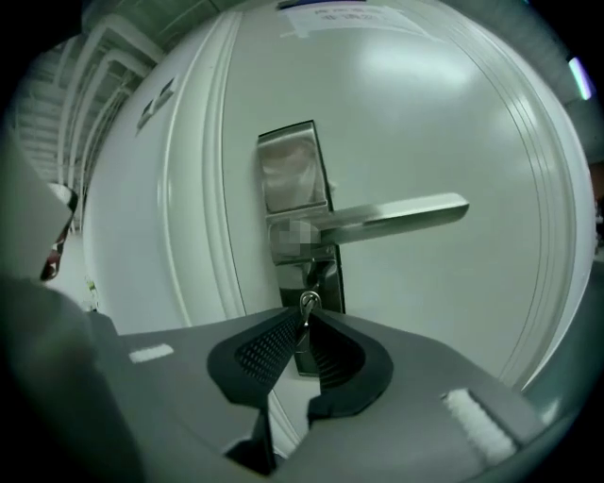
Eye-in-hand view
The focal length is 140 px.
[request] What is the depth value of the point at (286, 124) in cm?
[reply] 13.5 cm
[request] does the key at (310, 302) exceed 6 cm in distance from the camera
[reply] yes
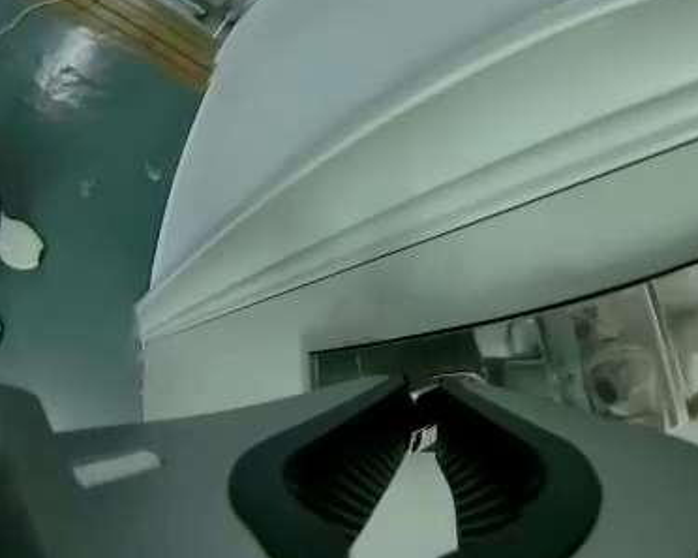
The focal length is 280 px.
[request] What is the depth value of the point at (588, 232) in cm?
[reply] 10.3 cm
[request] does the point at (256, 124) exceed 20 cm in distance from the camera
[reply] yes
